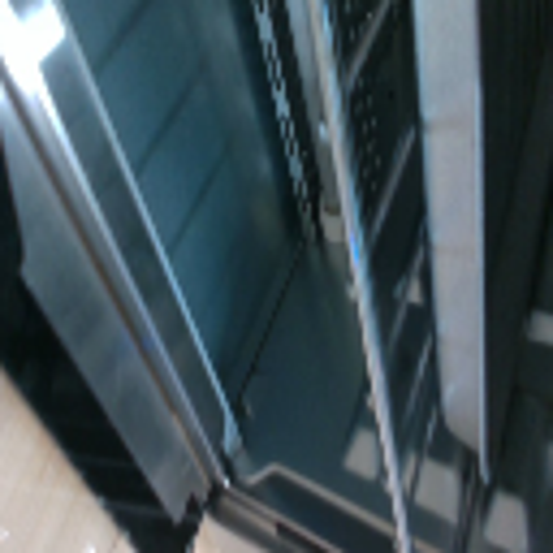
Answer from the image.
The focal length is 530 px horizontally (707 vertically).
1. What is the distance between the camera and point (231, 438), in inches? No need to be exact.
8
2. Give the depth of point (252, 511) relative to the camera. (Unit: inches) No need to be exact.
7
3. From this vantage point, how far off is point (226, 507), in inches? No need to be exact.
8
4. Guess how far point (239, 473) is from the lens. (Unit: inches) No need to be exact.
8
